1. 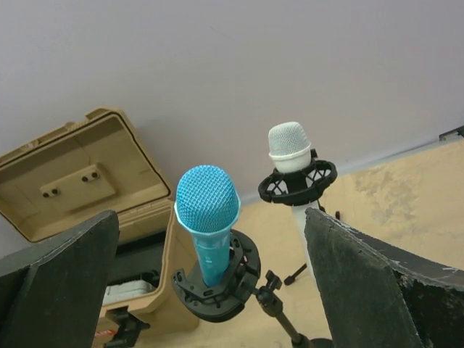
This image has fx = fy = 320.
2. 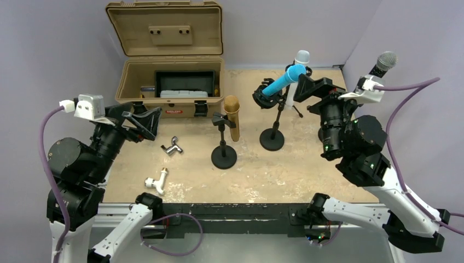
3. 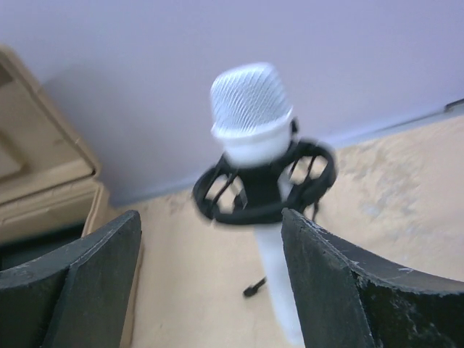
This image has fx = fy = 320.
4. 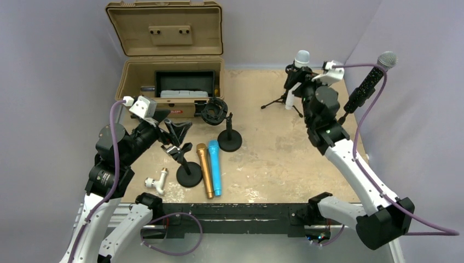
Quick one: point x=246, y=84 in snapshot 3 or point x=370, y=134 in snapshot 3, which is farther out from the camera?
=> Point x=370, y=134 in snapshot 3 is further away.
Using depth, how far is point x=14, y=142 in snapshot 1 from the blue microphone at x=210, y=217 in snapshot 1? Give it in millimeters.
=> Approximately 727mm.
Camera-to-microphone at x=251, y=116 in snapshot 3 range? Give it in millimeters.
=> Roughly 177mm from the viewpoint.
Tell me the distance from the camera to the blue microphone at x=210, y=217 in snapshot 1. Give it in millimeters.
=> The camera is 218mm from the blue microphone at x=210, y=217 in snapshot 1.
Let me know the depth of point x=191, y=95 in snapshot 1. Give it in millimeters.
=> It's roughly 666mm from the lens.
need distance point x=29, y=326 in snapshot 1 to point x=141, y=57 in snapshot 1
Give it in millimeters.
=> About 613mm apart.
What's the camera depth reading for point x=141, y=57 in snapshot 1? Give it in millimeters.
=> Somewhere near 611mm.
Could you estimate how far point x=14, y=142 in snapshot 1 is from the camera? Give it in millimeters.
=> Its depth is about 725mm.
